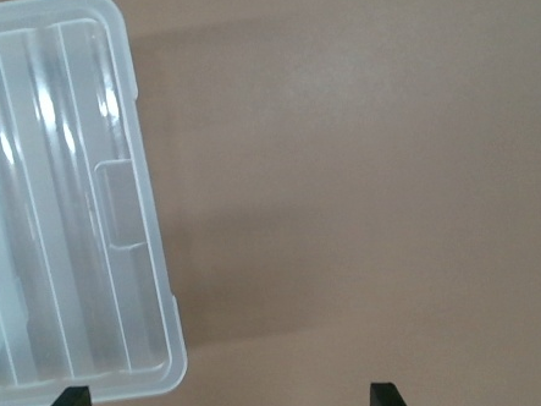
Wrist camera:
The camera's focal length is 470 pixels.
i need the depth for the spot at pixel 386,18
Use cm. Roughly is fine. 60 centimetres
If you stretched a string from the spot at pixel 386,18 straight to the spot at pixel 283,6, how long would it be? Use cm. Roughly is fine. 13 centimetres
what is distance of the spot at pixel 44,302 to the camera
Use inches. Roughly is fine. 20 inches
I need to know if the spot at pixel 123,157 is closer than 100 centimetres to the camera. yes
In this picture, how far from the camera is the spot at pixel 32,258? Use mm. 507 millimetres
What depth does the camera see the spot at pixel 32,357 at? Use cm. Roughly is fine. 52 centimetres
